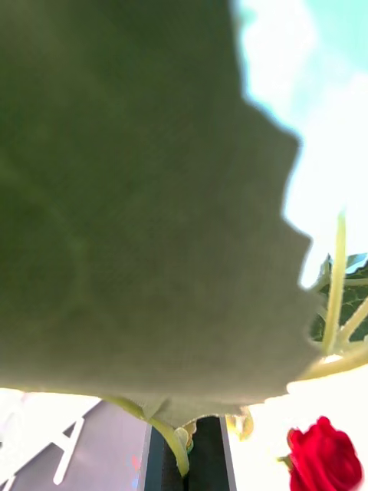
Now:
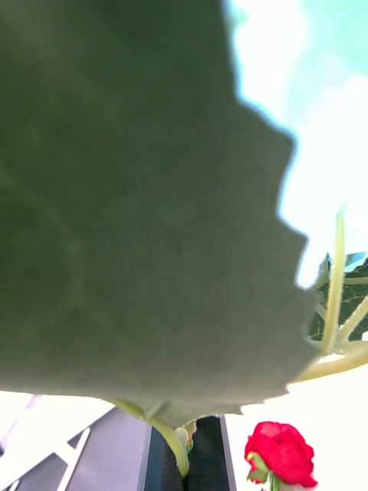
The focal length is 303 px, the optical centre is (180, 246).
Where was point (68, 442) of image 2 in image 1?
[64, 432]
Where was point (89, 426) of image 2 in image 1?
[82, 417]
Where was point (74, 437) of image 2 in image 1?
[69, 427]
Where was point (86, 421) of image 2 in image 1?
[79, 412]
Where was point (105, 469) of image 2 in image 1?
[101, 452]
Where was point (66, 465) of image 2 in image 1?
[62, 454]
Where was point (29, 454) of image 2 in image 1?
[25, 448]
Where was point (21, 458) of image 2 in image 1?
[17, 452]
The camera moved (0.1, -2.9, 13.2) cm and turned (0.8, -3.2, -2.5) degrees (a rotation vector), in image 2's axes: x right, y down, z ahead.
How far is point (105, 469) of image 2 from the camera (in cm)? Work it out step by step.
Same point in image 1: (101, 452)
Lens distortion: small
Without the rotation = (101, 452) rotated by (-0.8, 3.2, 2.5) degrees = (109, 452)
Parallax in y = 452 − 469 = -17 px
Pixels from centre = 452 − 246 = 206 px
Depth = (focal length × move down − pixels from centre × move ahead) / parallax = (303 × (-2.9) − 206 × 13.2) / (-17) = (-878.7 − 2719.2) / (-17) = -3597.9 / (-17) = 211.6 cm
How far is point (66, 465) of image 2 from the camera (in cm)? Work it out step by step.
Same point in image 1: (62, 454)
Lens distortion: small
Without the rotation = (62, 454) rotated by (-0.8, 3.2, 2.5) degrees = (71, 451)
Parallax in y = 451 − 465 = -14 px
Pixels from centre = 451 − 246 = 205 px
Depth = (focal length × move down − pixels from centre × move ahead) / parallax = (303 × (-2.9) − 205 × 13.2) / (-14) = (-878.7 − 2706) / (-14) = -3584.7 / (-14) = 256.1 cm
